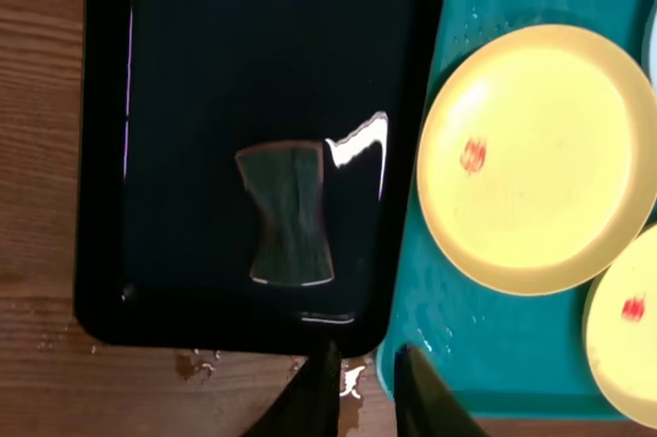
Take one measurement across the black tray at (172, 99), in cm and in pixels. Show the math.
Actual span ≈ 18.7 cm
Edge pixels: (81, 167), (408, 179)
Apparent span = sqrt((408 - 81)^2 + (179 - 167)^2) = 327 px
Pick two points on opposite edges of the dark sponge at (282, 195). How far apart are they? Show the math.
Actual span ≈ 9.2 cm
Edge pixels: (277, 141), (291, 287)
Apparent span = sqrt((291 - 277)^2 + (287 - 141)^2) = 147 px
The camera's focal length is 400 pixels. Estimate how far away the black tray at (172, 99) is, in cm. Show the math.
Distance from the camera = focal length * actual span / apparent span = 400 * 18.7 / 327 = 22.9 cm
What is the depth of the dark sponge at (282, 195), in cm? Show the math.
Distance from the camera = focal length * actual span / apparent span = 400 * 9.2 / 147 = 25.0 cm
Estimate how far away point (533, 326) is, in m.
0.32
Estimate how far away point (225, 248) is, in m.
0.27
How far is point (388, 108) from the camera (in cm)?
26.8
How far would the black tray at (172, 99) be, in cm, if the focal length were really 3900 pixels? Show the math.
Distance from the camera = focal length * actual span / apparent span = 3900 * 18.7 / 327 = 223.0 cm
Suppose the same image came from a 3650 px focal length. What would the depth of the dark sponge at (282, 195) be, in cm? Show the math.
Distance from the camera = focal length * actual span / apparent span = 3650 * 9.2 / 147 = 228.4 cm
